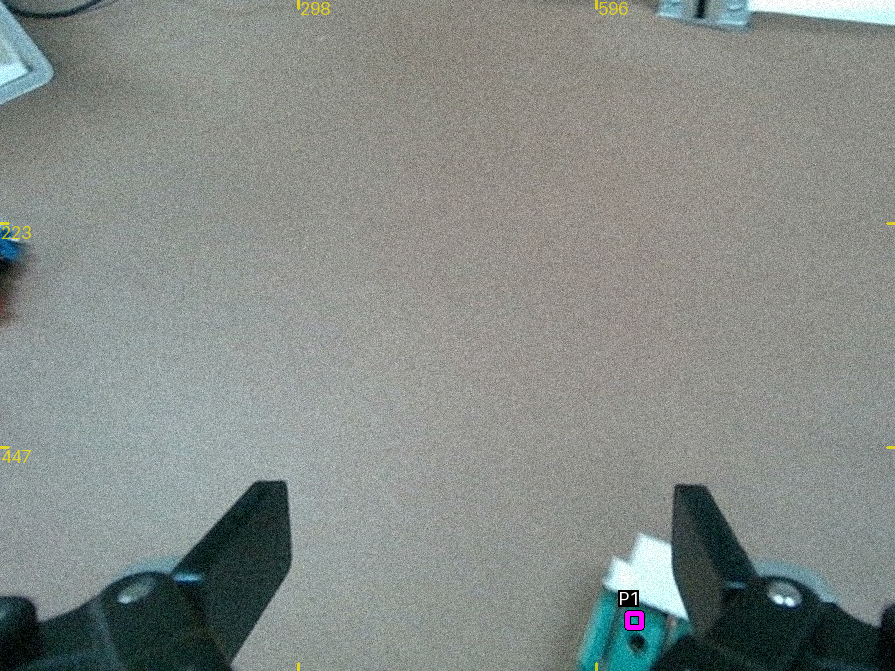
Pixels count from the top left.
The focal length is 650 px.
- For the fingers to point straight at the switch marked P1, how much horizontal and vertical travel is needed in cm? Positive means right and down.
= [5.9, 9.8]
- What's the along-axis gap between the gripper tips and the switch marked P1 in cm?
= 10.8
